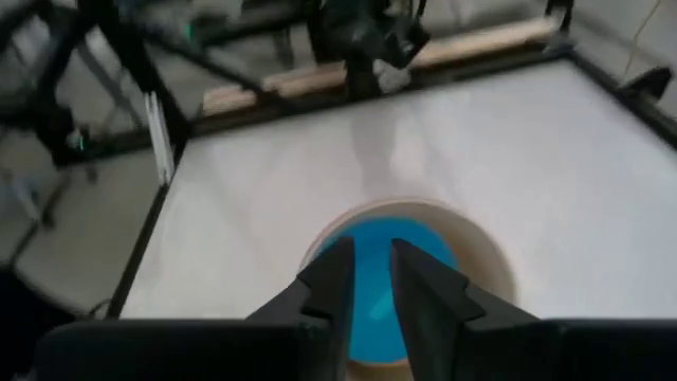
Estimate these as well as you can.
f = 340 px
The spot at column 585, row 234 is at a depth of 410 mm.
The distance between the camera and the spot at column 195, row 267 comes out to 490 mm.
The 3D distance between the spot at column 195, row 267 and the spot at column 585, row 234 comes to 513 mm.
